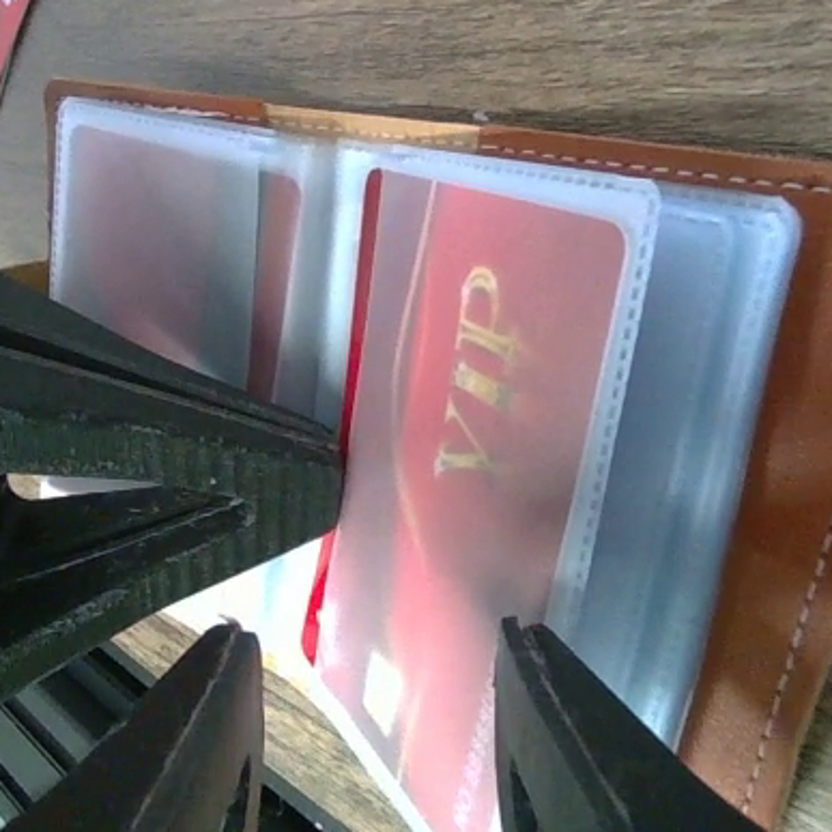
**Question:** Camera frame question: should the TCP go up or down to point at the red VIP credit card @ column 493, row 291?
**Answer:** Up

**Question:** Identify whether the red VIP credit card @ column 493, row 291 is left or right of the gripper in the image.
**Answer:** Right

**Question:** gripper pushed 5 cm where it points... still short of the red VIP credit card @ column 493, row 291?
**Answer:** No

